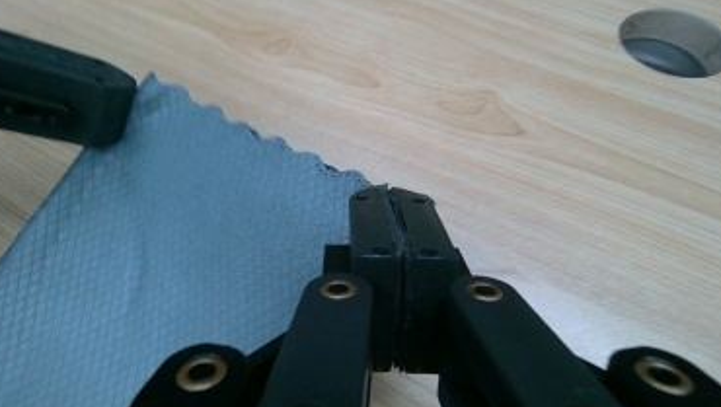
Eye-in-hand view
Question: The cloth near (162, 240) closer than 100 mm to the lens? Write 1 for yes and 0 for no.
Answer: 0

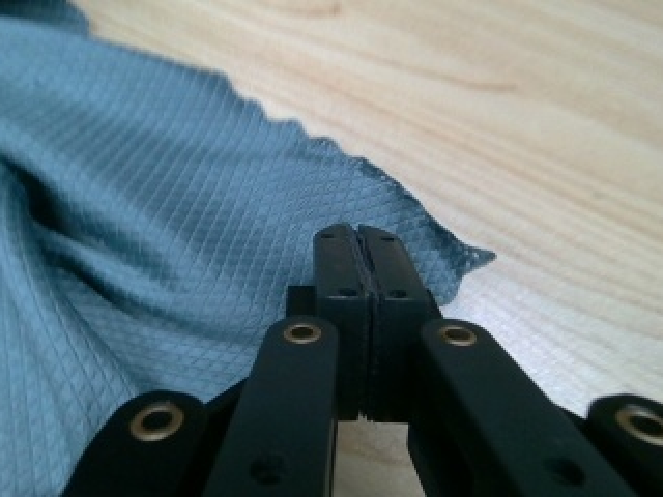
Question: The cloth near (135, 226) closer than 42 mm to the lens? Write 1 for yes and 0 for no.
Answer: 0

